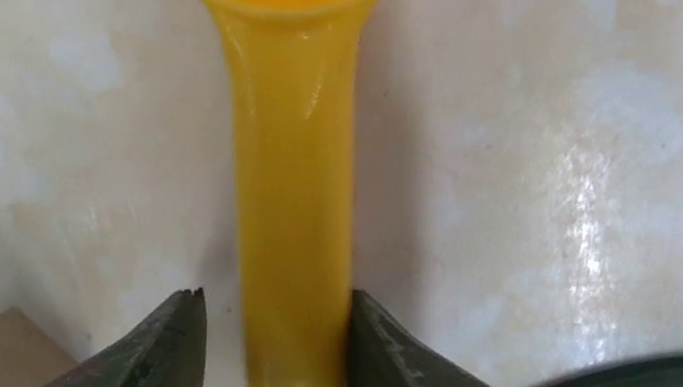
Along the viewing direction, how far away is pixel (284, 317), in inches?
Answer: around 4.9 in
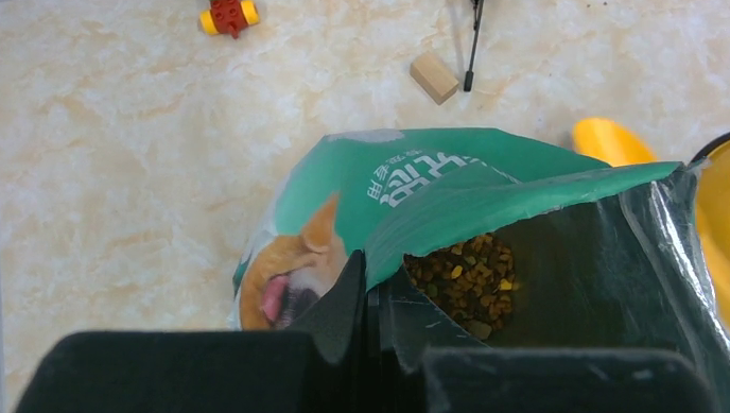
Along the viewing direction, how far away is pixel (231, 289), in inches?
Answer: around 18.9 in
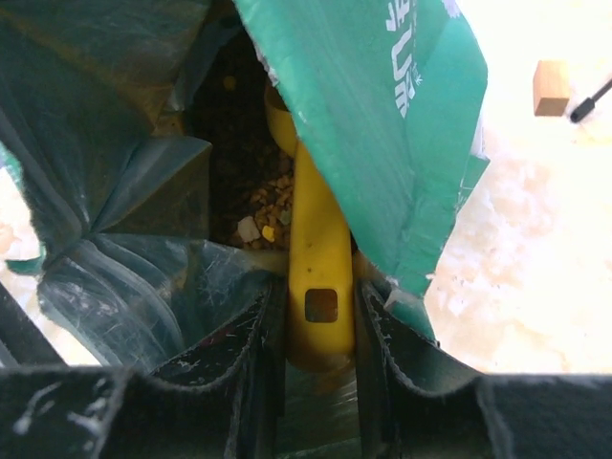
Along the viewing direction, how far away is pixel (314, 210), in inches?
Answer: around 5.8 in
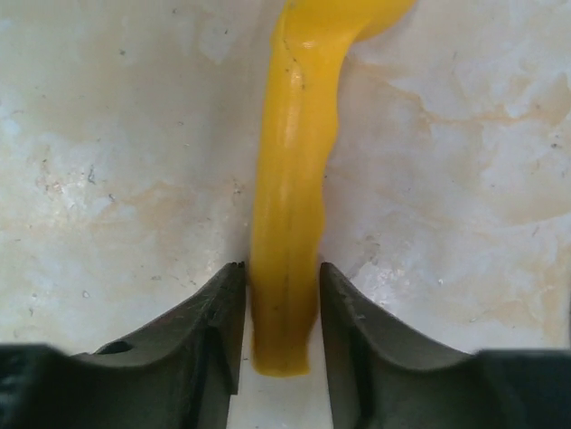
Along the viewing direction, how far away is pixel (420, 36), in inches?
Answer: around 6.0 in
